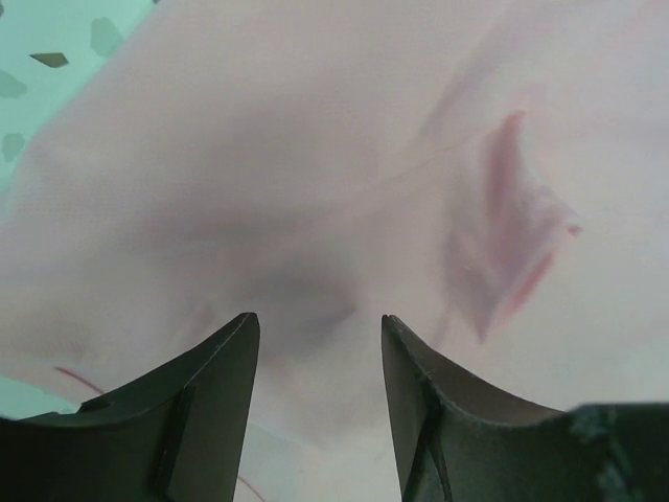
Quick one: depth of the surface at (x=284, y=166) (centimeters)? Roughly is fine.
15 centimeters.

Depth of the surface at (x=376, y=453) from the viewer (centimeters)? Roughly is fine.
20 centimeters.

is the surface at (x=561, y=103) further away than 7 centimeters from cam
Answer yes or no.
Yes.

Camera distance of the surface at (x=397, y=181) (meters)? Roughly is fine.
0.15 meters.

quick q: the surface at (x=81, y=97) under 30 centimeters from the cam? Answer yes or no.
Yes.

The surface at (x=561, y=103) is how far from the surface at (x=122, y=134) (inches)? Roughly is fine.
6 inches.

